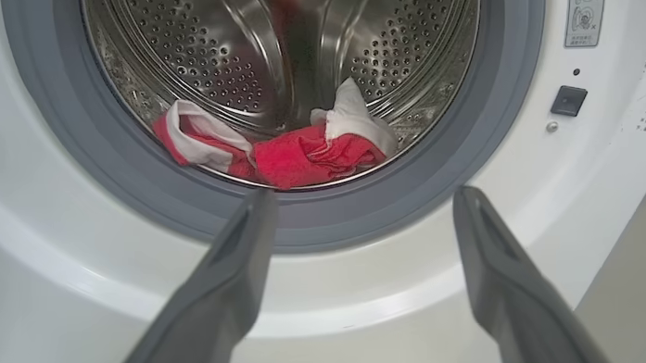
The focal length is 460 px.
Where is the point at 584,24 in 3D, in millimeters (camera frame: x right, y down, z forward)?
(178, -106, 284)

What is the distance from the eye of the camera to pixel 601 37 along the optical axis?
29.0cm

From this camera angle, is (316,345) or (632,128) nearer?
(632,128)

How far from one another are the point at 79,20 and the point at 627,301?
3.264 feet

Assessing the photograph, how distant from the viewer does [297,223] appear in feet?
1.27

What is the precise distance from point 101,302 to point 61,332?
56 mm

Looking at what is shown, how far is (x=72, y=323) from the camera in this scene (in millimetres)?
404

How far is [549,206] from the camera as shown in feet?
1.19

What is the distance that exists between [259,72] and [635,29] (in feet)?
1.53

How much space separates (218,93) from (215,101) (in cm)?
1.2

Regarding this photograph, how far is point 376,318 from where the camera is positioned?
425 mm

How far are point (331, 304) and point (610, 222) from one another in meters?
0.26

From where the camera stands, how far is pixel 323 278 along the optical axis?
41.6 cm

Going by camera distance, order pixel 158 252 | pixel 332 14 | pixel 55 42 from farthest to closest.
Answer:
pixel 332 14, pixel 158 252, pixel 55 42

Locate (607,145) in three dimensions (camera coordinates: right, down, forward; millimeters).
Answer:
(215, -26, 323)

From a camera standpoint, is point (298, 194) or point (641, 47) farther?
point (298, 194)

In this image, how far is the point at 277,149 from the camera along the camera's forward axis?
0.42 m

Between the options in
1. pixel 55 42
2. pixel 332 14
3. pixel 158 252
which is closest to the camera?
pixel 55 42

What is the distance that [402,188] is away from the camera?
37.7cm

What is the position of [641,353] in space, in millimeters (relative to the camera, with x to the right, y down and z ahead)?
(552, 301, 765)

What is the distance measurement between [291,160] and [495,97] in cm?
19.3

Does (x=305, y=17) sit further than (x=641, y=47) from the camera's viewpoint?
Yes

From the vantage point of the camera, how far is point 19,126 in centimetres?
31.3
